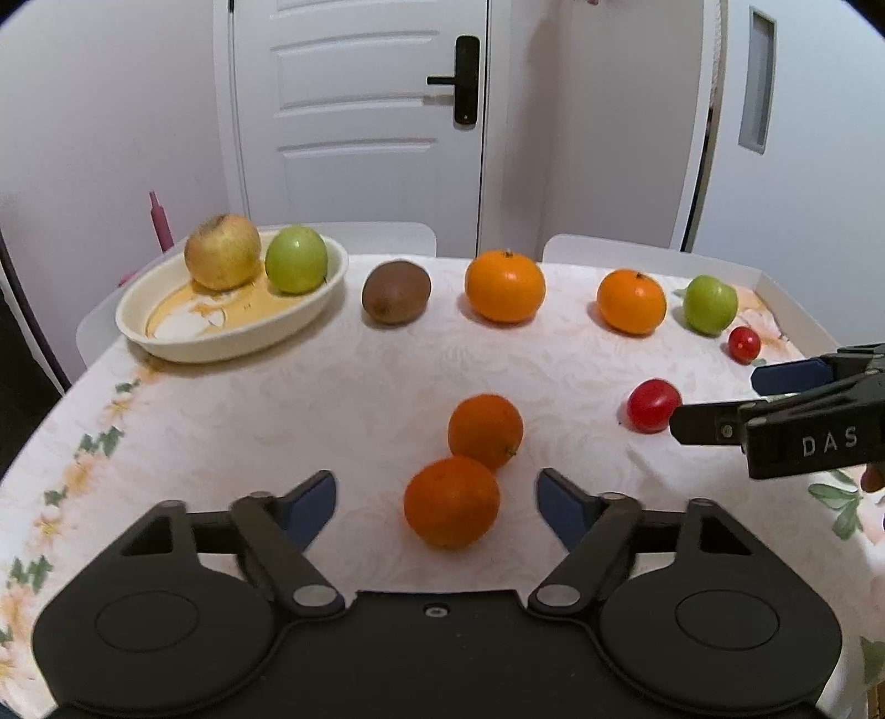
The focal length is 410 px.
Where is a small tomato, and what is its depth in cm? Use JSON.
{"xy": [743, 344], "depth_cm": 27.6}
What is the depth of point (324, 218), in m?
1.23
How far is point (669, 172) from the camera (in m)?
0.41
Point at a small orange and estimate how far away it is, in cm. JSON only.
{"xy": [452, 502], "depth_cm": 13.9}
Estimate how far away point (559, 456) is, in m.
0.21
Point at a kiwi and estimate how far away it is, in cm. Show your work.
Pixel: (396, 292)
Endpoints: (362, 293), (430, 293)
Span in the image = 430 - 362 = 68 px
Real span ≈ 5.1 cm
Depth = focal length × real span / span in the image = 410 × 5.1 / 68 = 30.8 cm
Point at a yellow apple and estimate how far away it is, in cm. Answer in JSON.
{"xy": [223, 252], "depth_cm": 30.2}
